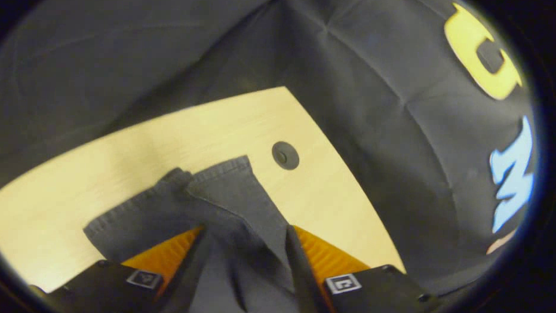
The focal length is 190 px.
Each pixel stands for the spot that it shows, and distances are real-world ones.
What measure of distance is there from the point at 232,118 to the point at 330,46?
0.52m

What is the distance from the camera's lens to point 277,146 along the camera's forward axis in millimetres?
362

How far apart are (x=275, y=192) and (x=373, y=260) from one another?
0.34 meters

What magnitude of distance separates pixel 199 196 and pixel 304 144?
0.26m

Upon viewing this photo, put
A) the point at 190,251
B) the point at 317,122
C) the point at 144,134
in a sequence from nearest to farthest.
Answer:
the point at 190,251
the point at 144,134
the point at 317,122

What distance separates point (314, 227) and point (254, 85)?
84.0 cm

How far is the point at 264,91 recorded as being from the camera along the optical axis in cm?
43.7

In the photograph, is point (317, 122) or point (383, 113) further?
point (317, 122)

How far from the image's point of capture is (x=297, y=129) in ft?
1.39

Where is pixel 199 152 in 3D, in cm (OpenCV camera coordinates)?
(-11.6, -0.7, 26.4)

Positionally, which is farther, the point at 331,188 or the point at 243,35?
the point at 243,35

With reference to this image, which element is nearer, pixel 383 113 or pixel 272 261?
pixel 272 261

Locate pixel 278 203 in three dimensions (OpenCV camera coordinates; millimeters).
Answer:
(2, 86, 300)

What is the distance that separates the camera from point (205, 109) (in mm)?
310

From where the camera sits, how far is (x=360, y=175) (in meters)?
0.63

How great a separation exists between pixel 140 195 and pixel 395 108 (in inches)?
25.91

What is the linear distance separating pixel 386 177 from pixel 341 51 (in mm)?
503

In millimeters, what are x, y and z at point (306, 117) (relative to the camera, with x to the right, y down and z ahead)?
(73, -110, 470)

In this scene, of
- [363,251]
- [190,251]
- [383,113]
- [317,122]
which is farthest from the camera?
[317,122]

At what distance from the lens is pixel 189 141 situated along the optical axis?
0.860 ft

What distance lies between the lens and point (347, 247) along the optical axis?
0.34m

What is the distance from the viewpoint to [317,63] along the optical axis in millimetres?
620

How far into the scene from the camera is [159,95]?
2.596 ft
